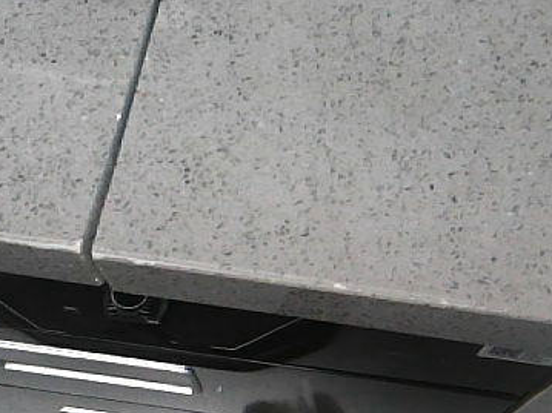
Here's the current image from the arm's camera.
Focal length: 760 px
**Please report the distance between the lens and the spot at (363,178). (in mm) Leave out the unit.**
301

**Roughly how far is the spot at (503,174) from the spot at (326,192) in the actual scene, in mm? Leave out the unit.**
70

**How far from the camera would you say the spot at (503,174) is, in mm? Leave out the unit.**
301

